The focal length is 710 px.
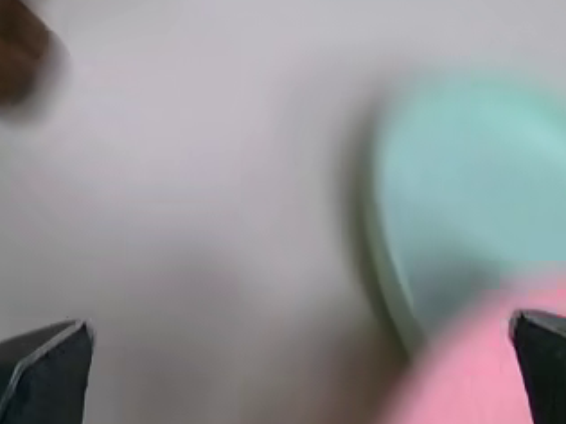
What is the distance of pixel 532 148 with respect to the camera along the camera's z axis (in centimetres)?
31.8

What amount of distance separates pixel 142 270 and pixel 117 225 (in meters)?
0.014

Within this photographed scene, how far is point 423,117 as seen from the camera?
0.279m

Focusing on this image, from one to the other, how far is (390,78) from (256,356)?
146mm

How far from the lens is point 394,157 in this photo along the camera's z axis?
256 mm

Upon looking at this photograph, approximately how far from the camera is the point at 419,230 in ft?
0.793

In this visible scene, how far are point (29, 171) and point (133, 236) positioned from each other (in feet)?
0.104

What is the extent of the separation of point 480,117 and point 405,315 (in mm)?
124

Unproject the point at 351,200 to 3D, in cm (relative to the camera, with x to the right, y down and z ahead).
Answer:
(2.2, -0.3, 23.9)

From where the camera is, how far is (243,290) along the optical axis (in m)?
0.197

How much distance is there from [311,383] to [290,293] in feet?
0.093

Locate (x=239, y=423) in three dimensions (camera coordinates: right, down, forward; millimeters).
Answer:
(-11, 52, 172)

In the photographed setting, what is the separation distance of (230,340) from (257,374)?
0.011 meters

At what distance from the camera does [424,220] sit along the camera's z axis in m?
0.247

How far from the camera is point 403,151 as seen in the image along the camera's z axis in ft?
0.856

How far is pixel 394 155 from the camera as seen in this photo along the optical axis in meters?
0.257

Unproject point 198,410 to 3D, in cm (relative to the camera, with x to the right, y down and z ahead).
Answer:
(-2.1, 4.8, 16.8)

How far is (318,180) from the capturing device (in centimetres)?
23.7
